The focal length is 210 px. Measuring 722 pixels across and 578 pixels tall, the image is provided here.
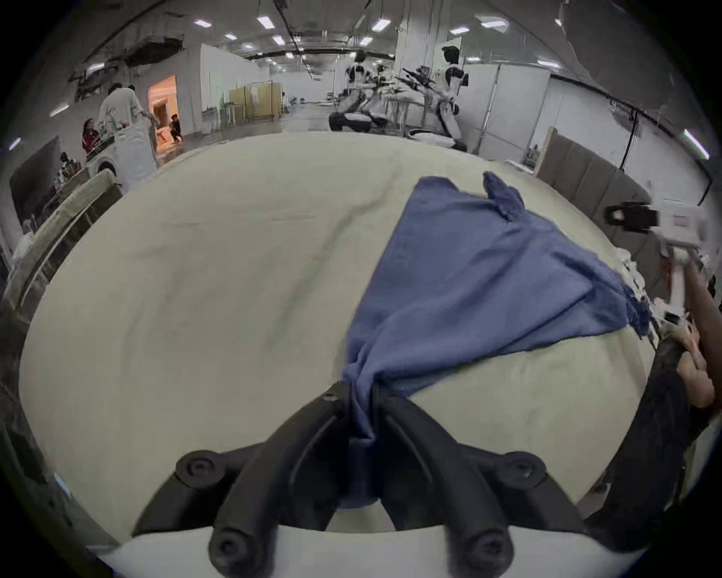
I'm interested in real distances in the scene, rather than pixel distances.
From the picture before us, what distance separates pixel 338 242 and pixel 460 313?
14.4cm

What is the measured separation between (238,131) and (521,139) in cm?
582.0

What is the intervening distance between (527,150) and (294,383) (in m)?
3.171

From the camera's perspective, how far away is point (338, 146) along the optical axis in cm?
54.8

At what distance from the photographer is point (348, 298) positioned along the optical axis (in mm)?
180

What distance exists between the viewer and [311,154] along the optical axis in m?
0.462

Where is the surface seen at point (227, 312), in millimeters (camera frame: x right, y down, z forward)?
(-112, 19, 157)

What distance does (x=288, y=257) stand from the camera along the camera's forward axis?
0.206 meters

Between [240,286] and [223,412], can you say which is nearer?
[223,412]

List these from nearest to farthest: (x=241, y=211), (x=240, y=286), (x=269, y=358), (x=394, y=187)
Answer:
(x=269, y=358), (x=240, y=286), (x=241, y=211), (x=394, y=187)

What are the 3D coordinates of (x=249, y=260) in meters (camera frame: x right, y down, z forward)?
(-0.115, -0.031, 0.199)

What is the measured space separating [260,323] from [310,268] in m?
0.071

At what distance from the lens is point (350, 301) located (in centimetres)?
17.9

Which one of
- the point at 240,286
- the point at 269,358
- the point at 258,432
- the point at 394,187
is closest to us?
the point at 258,432

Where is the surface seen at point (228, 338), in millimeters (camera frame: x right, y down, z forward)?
(-103, 38, 142)

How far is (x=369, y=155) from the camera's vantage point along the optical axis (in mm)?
493

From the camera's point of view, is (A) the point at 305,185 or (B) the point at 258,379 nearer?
(B) the point at 258,379

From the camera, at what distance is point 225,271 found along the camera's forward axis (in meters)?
0.186

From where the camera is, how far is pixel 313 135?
2.221 feet

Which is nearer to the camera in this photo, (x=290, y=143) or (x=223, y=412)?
(x=223, y=412)

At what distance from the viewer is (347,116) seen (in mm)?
2685

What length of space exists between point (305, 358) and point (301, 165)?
421 mm

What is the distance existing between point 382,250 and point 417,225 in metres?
0.072
